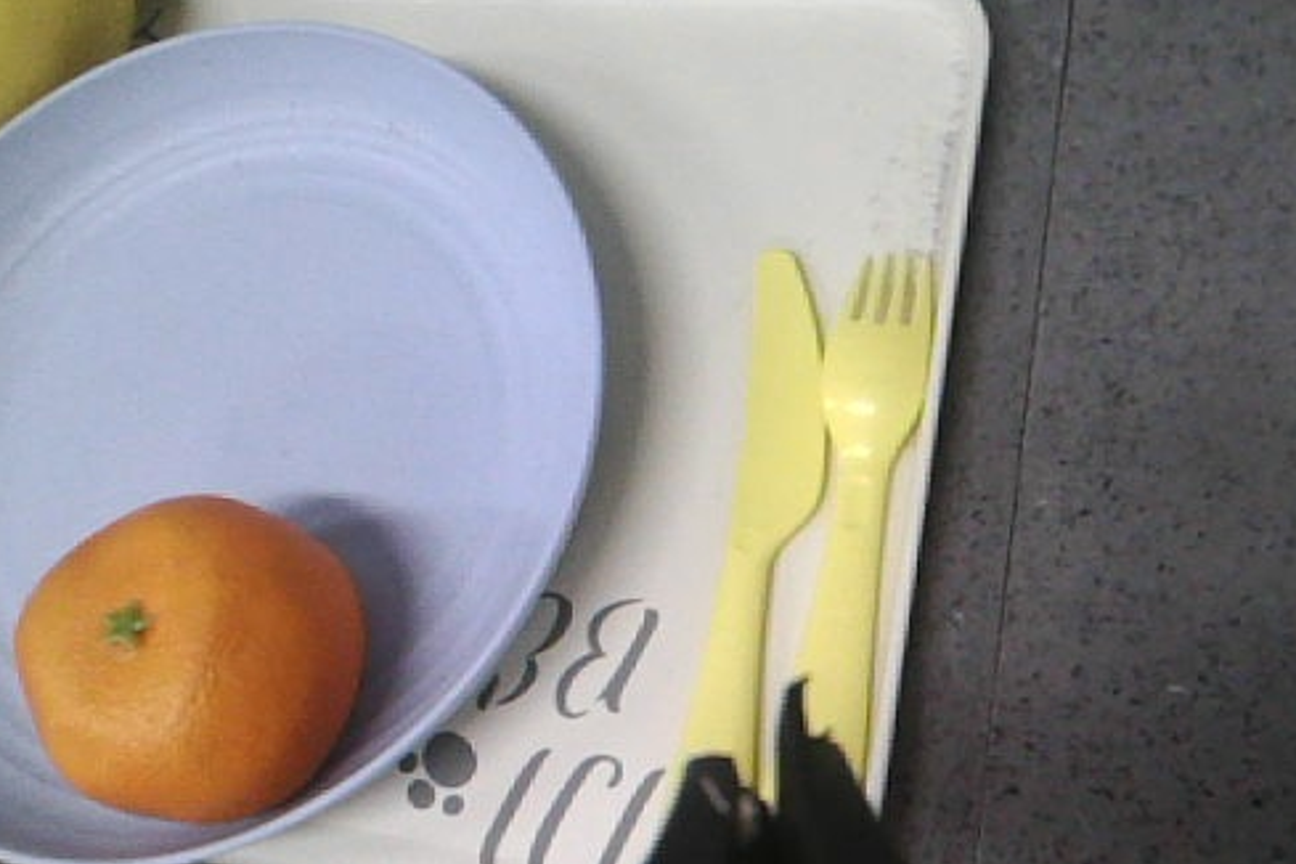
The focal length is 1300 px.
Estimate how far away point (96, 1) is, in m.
0.37
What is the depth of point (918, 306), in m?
0.31
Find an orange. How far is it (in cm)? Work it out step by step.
Position in the image: (189, 645)
Edge pixels: (190, 496), (190, 820)
Size in the image = 820 − 496 = 324 px
True size ≈ 6.8 cm
Depth = focal length × true size / size in the image = 1300 × 6.8 / 324 = 27.3 cm
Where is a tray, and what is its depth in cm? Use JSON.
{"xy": [732, 102], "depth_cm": 35.1}
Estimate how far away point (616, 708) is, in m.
0.31
